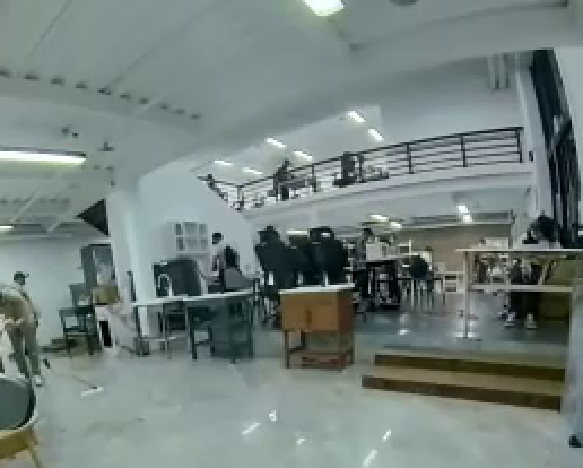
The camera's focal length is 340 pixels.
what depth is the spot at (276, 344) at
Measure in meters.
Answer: 3.671 meters, roughly.
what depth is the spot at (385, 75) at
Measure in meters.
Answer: 3.245 meters, roughly.
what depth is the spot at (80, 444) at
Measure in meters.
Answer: 1.539 meters, roughly.
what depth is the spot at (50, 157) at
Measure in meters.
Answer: 3.247 meters, roughly.
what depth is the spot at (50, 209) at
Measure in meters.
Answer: 5.182 meters, roughly.
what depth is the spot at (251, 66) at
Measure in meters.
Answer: 3.292 meters, roughly.
